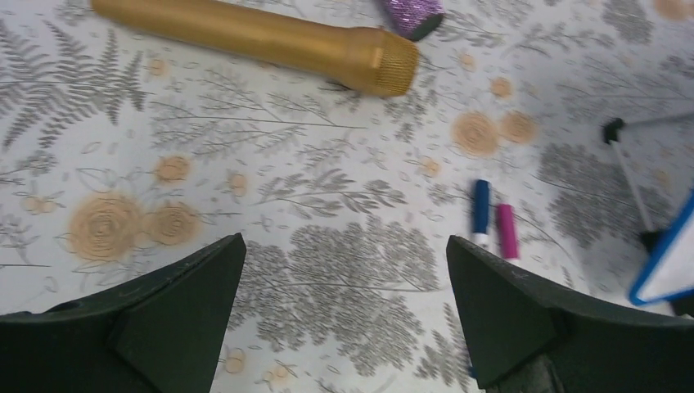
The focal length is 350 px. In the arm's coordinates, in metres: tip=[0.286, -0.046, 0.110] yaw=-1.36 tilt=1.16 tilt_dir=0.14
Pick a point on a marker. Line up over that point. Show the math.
Marker: at (504, 210)
Going straight down, the gripper lands at: (321, 267)
Offset right in the image ≈ 0.137 m
Offset up in the image ≈ 0.044 m
Image right, in the arm's axes = (cos(yaw), sin(yaw)) = (cos(-1.36), sin(-1.36)) = (0.209, -0.978)
Image up, in the arm's axes = (-sin(yaw), cos(yaw)) = (0.978, 0.209)
Move = offset right * image right + offset up * image up = 0.137 * (0.209, -0.978) + 0.044 * (0.978, 0.209) = (0.072, -0.125) m
Goal = tip + move = (0.286, -0.046) + (0.072, -0.125) = (0.358, -0.171) m
Length of the move = sqrt(0.072^2 + (-0.125)^2) = 0.144 m
Lined up before moving (within 0.02 m)? 0.144 >= 0.02, so no
